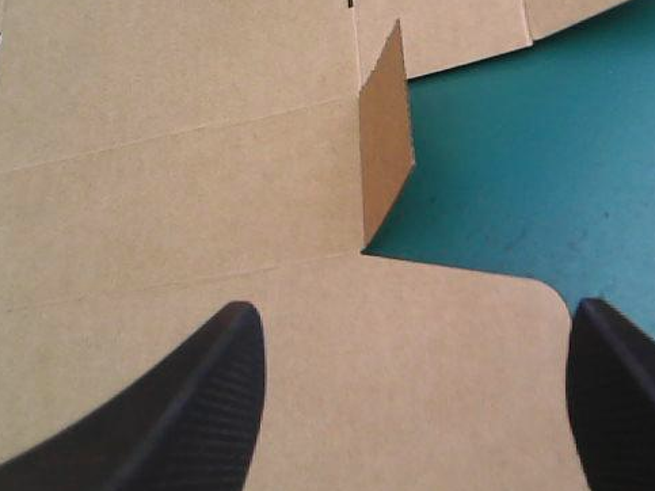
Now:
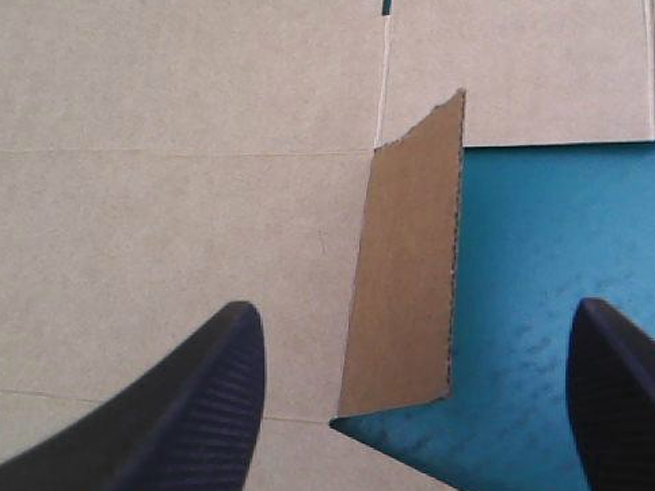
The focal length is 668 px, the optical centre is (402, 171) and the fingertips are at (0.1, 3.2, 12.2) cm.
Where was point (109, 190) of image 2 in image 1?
[187, 156]
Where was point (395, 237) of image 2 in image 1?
[378, 124]
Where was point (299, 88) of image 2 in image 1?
[302, 65]
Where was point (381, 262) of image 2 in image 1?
[374, 145]
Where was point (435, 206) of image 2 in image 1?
[397, 100]
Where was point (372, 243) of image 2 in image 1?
[366, 141]
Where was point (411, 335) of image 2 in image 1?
[394, 159]
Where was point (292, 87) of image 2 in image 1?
[297, 65]
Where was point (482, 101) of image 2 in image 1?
[422, 45]
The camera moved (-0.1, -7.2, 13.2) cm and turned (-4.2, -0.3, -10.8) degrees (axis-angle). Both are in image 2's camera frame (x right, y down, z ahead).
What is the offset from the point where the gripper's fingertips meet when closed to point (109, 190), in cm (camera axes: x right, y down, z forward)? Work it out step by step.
In image 1: (187, 156)
Lens distortion: small
Without the rotation = (187, 156) rotated by (4.2, 0.3, 10.8) degrees = (201, 67)
Disparity in y = 67 - 190 = -123 px
Pixels from centre = 67 - 171 = -104 px
Depth = (focal length * move down - pixels from centre * move ahead) / disparity = (668 * (-7.2) - (-104) * 13.2) / (-123) = (-4809.6 - (-1372.8)) / (-123) = -3436.8 / (-123) = 27.9 cm
Right of the camera = (x - centre x) * depth / focal length = (109 - 402) * 27.9 / 668 = -12.2 cm
Down from the camera = (y - centre y) * depth / focal length = (190 - 171) * 27.9 / 668 = 0.8 cm
Offset = (right, down, depth) - fingertips = (-12.2, 0.8, 27.9) - (0.1, 3.2, 12.2) = (-12.3, -2.4, 15.7) cm
Between the fingers? no
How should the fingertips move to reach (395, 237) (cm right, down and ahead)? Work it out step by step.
In image 1: (378, 124)
Lens distortion: small
Without the rotation = (378, 124) rotated by (4.2, 0.3, 10.8) degrees = (395, 71)
Disparity in y = 71 - 237 = -166 px
Pixels from centre = 71 - 171 = -100 px
Depth = (focal length * move down - pixels from centre * move ahead) / disparity = (668 * (-7.2) - (-100) * 13.2) / (-166) = (-4809.6 - (-1320)) / (-166) = -3489.6 / (-166) = 21.0 cm
Right of the camera = (x - centre x) * depth / focal length = (395 - 402) * 21.0 / 668 = -0.2 cm
Down from the camera = (y - centre y) * depth / focal length = (237 - 171) * 21.0 / 668 = 2.1 cm
Offset = (right, down, depth) - fingertips = (-0.2, 2.1, 21.0) - (0.1, 3.2, 12.2) = (-0.3, -1.1, 8.8) cm
Between the fingers? no
